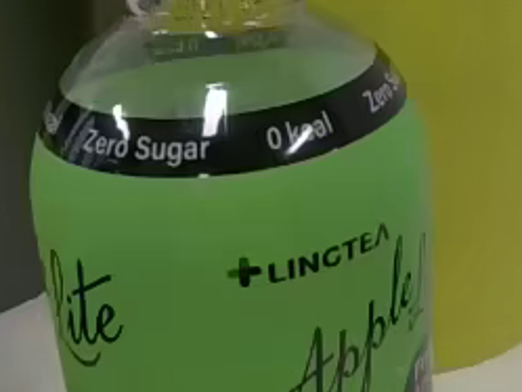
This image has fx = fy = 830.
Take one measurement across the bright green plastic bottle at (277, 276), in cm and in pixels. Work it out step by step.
Physical size ≈ 5.7 cm
Edges: (45, 278), (429, 276)
Apparent size = √((429 - 45)² + (278 - 276)²) = 384 px
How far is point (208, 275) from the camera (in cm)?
10.4
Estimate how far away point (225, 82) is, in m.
0.107
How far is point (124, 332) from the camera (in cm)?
11.0
